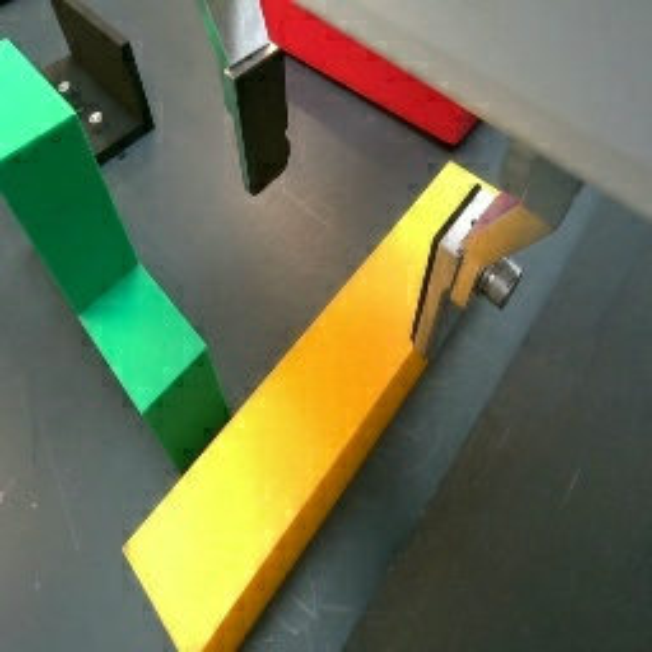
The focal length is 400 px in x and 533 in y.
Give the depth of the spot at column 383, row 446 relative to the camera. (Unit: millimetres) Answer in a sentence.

The z-distance from the camera to the spot at column 383, row 446 is 181 mm.

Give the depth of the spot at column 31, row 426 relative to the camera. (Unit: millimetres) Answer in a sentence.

The z-distance from the camera to the spot at column 31, row 426 is 192 mm.

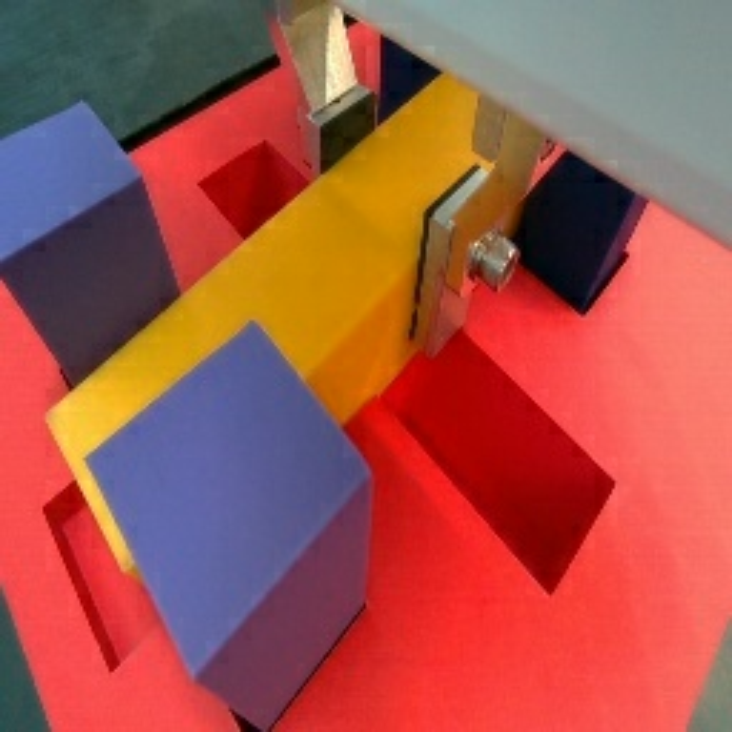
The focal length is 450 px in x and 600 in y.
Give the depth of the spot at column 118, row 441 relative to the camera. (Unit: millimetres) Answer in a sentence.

The z-distance from the camera to the spot at column 118, row 441 is 66 mm.

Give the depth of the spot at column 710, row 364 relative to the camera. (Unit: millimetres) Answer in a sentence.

The z-distance from the camera to the spot at column 710, row 364 is 142 mm.

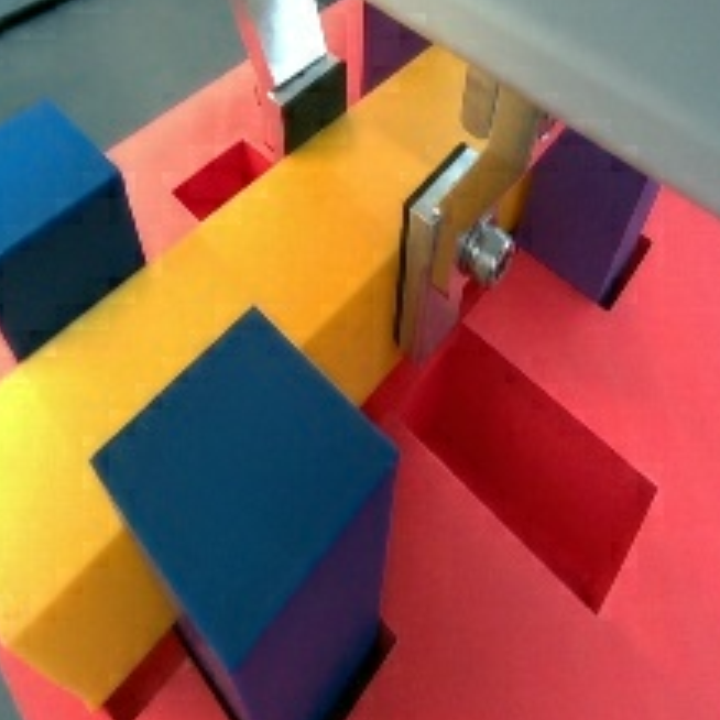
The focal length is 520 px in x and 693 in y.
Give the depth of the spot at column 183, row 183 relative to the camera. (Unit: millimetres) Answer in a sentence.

The z-distance from the camera to the spot at column 183, row 183 is 186 mm.

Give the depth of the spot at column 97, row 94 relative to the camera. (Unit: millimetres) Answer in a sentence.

The z-distance from the camera to the spot at column 97, row 94 is 304 mm.

